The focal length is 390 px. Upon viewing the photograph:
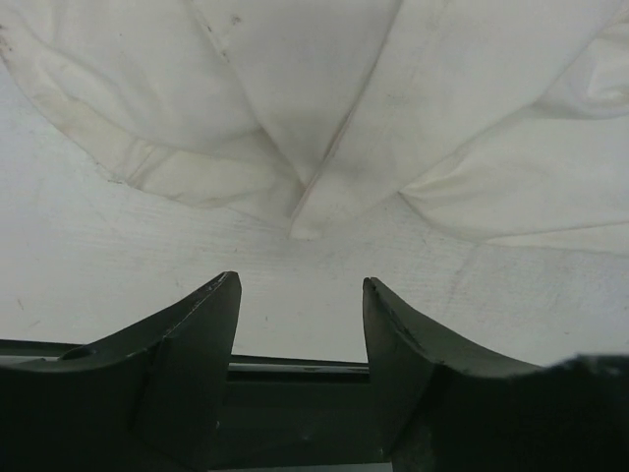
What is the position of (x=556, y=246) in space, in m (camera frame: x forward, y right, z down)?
(0.297, 0.190, 0.005)

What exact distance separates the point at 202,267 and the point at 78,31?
0.148m

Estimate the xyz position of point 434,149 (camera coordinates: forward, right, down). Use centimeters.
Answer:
(19.5, 6.2, -4.6)

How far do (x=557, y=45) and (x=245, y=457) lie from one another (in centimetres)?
41.4

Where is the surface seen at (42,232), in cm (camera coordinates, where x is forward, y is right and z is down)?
(23.2, -16.3, -0.5)

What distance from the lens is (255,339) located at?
1.001ft

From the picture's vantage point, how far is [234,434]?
1.190 feet

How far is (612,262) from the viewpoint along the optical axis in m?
0.325

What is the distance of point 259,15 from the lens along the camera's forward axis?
181 mm

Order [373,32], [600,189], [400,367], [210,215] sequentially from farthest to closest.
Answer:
[600,189] > [210,215] > [373,32] > [400,367]

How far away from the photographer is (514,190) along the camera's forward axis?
0.866 feet

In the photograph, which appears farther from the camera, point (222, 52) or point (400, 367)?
point (222, 52)

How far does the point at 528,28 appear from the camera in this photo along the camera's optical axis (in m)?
0.168

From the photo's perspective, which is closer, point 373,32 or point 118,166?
point 373,32

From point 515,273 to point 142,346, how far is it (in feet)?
1.006

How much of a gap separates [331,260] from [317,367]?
4.45 inches

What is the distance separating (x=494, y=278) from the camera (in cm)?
31.1

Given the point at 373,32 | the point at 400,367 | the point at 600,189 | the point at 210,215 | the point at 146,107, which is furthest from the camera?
the point at 600,189

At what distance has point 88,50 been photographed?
186 mm

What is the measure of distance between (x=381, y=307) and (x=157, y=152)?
166 mm

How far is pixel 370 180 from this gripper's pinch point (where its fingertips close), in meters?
0.085

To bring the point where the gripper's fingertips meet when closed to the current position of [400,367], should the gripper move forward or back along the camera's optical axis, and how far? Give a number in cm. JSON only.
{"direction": "back", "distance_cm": 6.4}

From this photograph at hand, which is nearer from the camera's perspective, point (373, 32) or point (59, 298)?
point (373, 32)

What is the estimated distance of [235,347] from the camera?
12.06 inches

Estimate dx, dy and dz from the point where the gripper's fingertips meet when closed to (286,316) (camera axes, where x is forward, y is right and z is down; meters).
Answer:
(0.148, -0.015, 0.041)

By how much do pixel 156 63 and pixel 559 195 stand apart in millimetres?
274

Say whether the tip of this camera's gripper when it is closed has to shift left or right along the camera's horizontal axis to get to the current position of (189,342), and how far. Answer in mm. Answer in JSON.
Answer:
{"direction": "left", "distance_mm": 25}
